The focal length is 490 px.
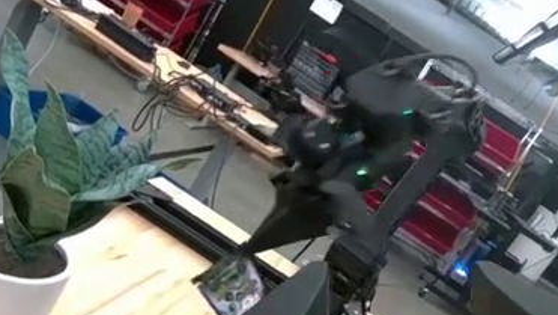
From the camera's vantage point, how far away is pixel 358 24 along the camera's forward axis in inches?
182.74

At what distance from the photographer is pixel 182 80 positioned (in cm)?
220.5

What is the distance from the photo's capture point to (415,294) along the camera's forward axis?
3752 mm

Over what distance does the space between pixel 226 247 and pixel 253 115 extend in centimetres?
158.8

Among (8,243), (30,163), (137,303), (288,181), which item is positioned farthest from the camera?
(137,303)

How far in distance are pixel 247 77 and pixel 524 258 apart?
2787mm

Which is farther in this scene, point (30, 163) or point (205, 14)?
point (205, 14)

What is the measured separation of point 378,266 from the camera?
727 millimetres

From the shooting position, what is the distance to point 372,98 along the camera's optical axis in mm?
466

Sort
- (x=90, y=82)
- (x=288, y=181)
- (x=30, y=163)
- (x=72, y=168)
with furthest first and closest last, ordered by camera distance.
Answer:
(x=90, y=82) > (x=288, y=181) > (x=72, y=168) > (x=30, y=163)

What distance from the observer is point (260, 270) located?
2.676 ft

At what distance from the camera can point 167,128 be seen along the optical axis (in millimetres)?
3805

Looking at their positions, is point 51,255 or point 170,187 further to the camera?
point 170,187

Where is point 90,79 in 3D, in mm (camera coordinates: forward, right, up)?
(3797, -1317, 546)

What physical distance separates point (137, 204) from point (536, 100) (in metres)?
4.466

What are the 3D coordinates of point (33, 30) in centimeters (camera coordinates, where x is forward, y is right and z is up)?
(278.3, -123.2, 63.5)

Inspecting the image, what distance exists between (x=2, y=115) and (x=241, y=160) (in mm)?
1995

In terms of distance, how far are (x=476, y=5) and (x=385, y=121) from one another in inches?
181.89

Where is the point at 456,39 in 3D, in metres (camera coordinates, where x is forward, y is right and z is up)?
(4.574, 1.702, 1.130)

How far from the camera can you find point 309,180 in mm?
495

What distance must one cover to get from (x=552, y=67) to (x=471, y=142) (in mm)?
4361

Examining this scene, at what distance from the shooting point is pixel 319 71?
4.441m

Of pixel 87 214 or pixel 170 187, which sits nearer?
pixel 87 214
